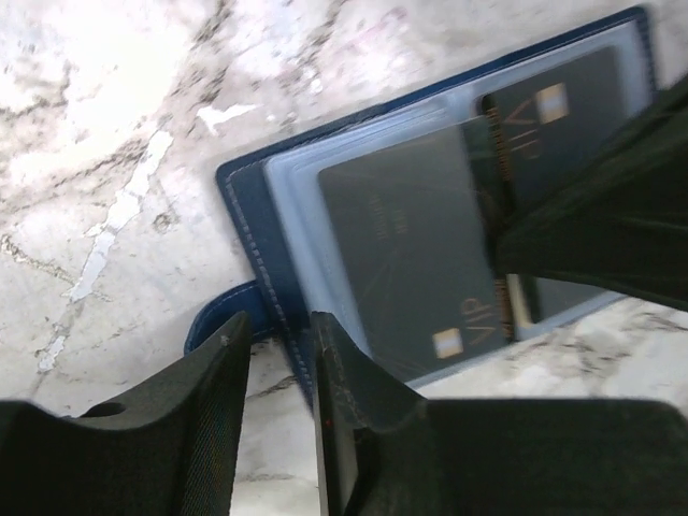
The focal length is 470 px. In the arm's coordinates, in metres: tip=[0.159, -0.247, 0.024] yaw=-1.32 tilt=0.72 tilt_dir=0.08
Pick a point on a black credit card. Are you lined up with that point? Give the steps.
Black credit card: at (398, 192)
Spot straight below the gripper: (276, 313)
Error right in the picture ≈ 0.038 m
Error up in the picture ≈ 0.041 m
Picture right, in the arm's axes = (cos(yaw), sin(yaw)) = (cos(-1.32), sin(-1.32)) = (0.248, -0.969)
Picture up, in the arm's axes = (-sin(yaw), cos(yaw)) = (0.969, 0.248)
Move = error right * picture right + error up * picture up = 0.038 * (0.248, -0.969) + 0.041 * (0.969, 0.248) = (0.049, -0.027) m
Goal = tip + move = (0.159, -0.247) + (0.049, -0.027) = (0.208, -0.274) m
Length of the move = sqrt(0.049^2 + (-0.027)^2) = 0.056 m
Lined up (within 0.02 m)? 0.056 >= 0.02, so no
